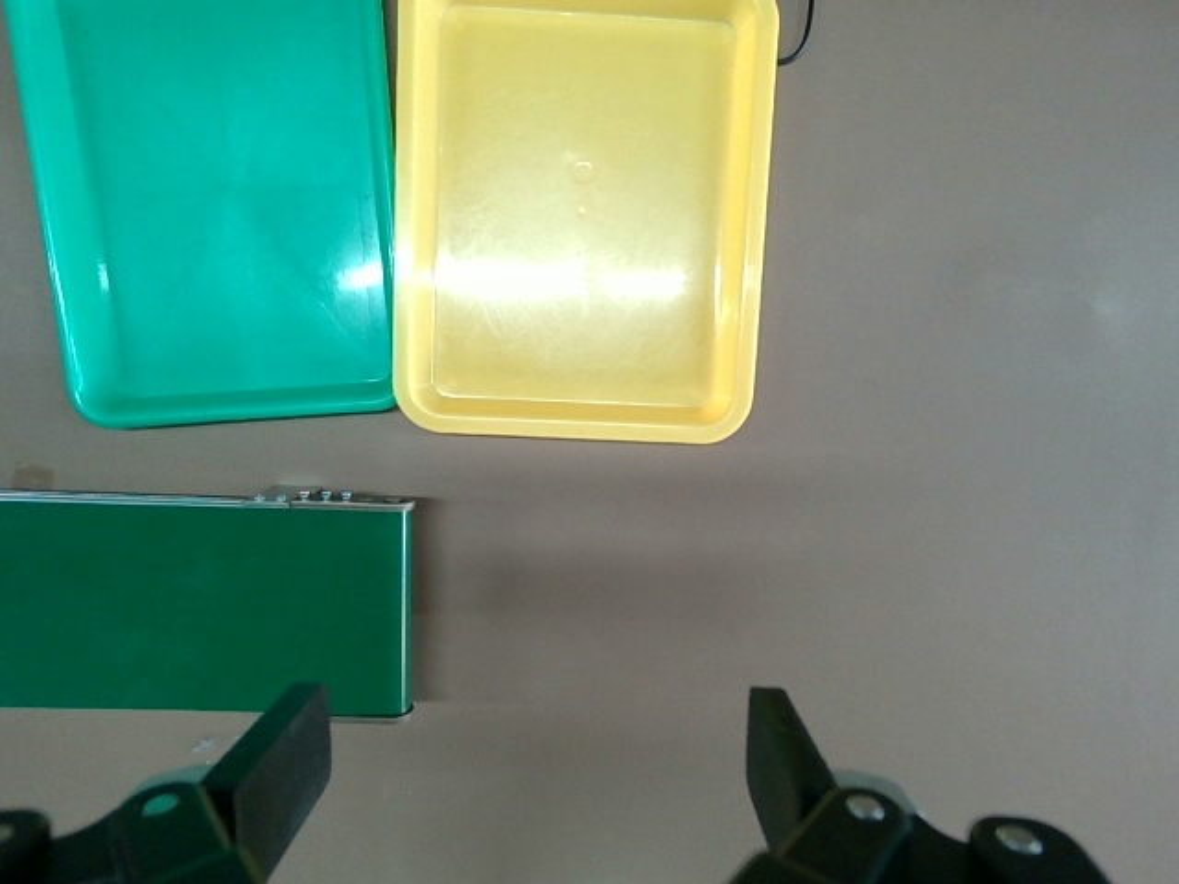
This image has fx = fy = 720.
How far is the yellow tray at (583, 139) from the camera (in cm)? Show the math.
Real size ≈ 26.4 cm
Opposite edges: (395, 215), (763, 221)
Size in the image = √((763 - 395)² + (221 - 215)²) = 368 px
Depth = focal length × real size / size in the image = 720 × 26.4 / 368 = 51.7 cm
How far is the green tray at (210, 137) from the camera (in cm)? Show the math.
Real size ≈ 24.6 cm
Opposite edges: (40, 215), (392, 194)
Size in the image = √((392 - 40)² + (215 - 194)²) = 353 px
Depth = focal length × real size / size in the image = 720 × 24.6 / 353 = 50.2 cm
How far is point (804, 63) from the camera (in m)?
0.525
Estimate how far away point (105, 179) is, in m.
0.520
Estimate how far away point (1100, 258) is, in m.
0.549
